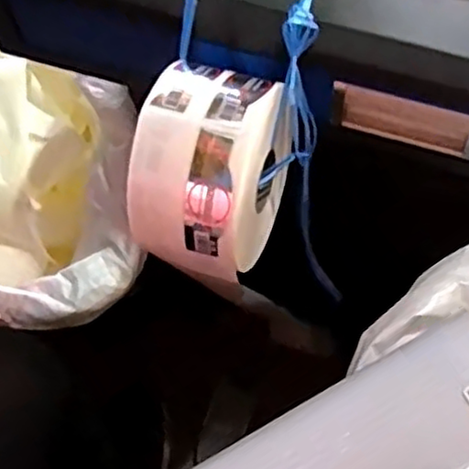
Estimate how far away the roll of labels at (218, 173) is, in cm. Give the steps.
Opposite edges: (228, 70), (187, 273)
True size ≈ 13.7 cm
Size in pixels = √((228 − 187)² + (273 − 70)²) = 207 px
Focal length ≈ 670 px
Depth = focal length × true size ÷ size in pixels = 670 × 13.7 ÷ 207 = 44.3 cm
